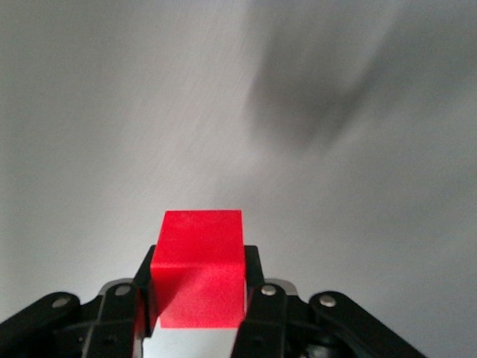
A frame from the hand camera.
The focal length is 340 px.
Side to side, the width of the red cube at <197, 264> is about 3 centimeters.
